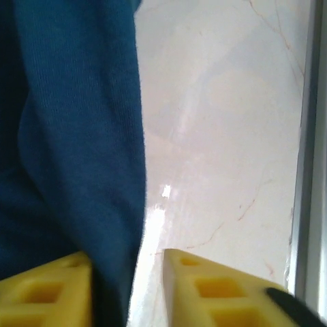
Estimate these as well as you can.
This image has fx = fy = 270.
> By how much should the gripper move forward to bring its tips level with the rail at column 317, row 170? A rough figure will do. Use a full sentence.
The forward offset of the rail at column 317, row 170 from the gripper's fingertips along the gripper's pointing direction is 5 inches.
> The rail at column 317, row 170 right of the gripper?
yes
